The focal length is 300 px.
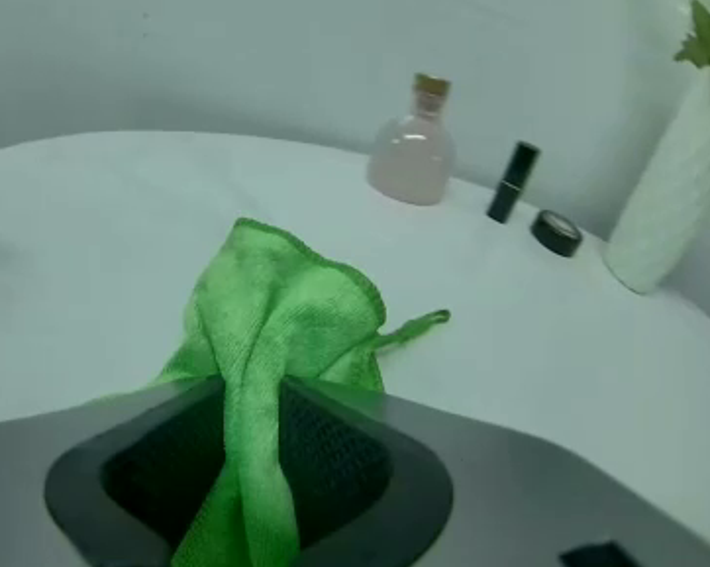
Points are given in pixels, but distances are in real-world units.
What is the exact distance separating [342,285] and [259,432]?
0.226ft

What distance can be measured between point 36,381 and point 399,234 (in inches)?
9.75

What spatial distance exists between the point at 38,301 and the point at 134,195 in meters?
0.121

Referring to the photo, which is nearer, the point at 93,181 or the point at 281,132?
the point at 93,181

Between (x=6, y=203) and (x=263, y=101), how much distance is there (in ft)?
1.000

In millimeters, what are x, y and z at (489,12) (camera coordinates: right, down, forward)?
(155, -251, 226)

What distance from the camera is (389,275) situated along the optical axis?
0.199 metres

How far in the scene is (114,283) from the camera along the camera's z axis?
5.17 inches

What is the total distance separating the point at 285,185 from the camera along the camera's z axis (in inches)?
9.75

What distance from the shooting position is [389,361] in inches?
6.11

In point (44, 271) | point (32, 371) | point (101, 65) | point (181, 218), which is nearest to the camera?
point (32, 371)

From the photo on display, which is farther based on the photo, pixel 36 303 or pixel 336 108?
pixel 336 108

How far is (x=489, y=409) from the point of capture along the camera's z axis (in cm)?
15.2

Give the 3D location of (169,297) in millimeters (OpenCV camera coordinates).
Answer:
(-99, 10, 139)

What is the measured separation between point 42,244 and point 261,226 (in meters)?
0.165

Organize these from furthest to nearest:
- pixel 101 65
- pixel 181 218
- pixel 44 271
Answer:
1. pixel 101 65
2. pixel 181 218
3. pixel 44 271

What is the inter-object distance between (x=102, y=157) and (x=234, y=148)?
0.149m

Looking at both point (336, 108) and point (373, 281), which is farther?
point (336, 108)

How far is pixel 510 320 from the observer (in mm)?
200

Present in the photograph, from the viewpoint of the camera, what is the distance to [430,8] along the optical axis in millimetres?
229

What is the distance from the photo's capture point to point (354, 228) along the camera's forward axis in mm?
226

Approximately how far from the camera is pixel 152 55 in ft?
0.837

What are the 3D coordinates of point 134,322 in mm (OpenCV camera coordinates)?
(-109, 24, 122)
